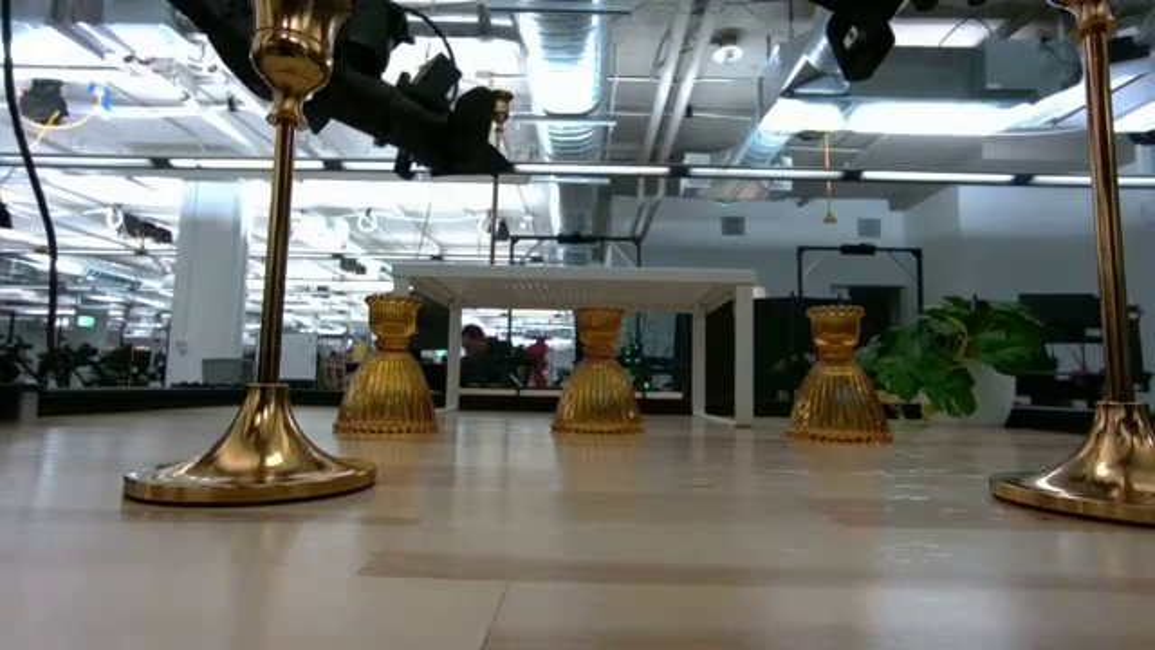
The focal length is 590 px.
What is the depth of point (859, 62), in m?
0.457
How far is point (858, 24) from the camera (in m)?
0.424
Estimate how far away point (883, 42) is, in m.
0.447
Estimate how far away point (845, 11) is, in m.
0.416
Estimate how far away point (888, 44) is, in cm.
44.6
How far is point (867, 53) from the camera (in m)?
0.450
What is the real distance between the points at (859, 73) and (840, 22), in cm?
5.5
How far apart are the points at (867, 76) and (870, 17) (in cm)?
6.5
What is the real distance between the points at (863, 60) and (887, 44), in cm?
1.8
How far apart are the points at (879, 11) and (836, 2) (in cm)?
3.1
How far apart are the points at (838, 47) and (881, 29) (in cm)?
3.6
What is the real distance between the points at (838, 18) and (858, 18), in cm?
7.4
